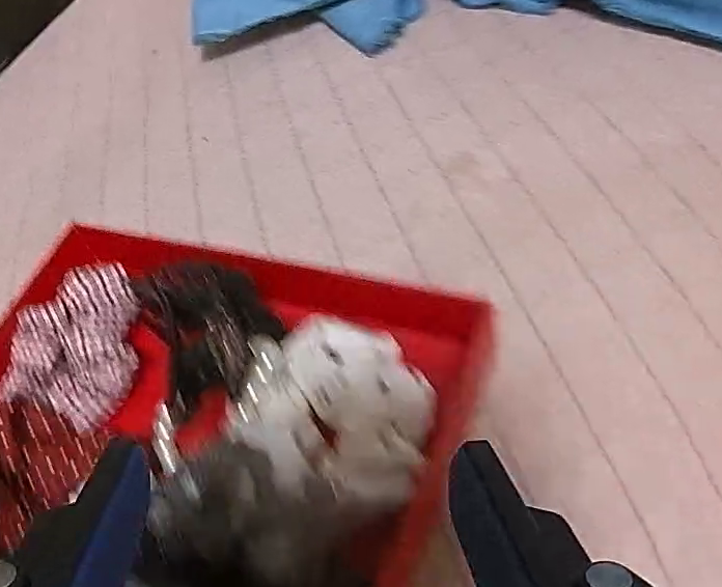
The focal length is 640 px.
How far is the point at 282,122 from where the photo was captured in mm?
400

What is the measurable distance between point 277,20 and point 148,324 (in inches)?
11.97

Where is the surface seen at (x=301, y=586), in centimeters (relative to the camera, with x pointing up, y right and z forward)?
(-8.4, -1.6, 16.7)

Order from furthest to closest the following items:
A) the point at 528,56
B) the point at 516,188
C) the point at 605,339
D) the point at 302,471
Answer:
the point at 528,56 > the point at 516,188 > the point at 605,339 > the point at 302,471

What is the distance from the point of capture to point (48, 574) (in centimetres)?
7.2

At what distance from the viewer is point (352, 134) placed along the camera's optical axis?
0.377 meters

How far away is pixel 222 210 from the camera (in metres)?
0.361

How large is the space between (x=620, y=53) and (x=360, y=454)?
1.015 feet

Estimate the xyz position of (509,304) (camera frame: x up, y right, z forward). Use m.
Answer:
(-0.005, 0.067, 0.280)

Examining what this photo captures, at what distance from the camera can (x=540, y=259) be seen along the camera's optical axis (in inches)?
11.40

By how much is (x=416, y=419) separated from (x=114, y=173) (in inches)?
11.72

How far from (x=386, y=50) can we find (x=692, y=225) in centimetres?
24.7

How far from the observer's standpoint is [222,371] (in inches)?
9.70

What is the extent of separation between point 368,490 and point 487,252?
0.135m

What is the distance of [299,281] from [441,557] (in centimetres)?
13.2

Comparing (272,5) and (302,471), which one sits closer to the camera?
(302,471)

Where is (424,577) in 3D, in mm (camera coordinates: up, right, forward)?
(-103, 25, 216)

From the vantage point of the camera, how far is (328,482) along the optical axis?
0.664 ft

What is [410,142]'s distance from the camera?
1.182 ft

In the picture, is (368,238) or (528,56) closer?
(368,238)

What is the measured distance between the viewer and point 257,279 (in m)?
0.292

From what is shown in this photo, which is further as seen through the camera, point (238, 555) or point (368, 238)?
point (368, 238)

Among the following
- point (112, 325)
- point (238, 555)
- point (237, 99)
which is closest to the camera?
point (238, 555)
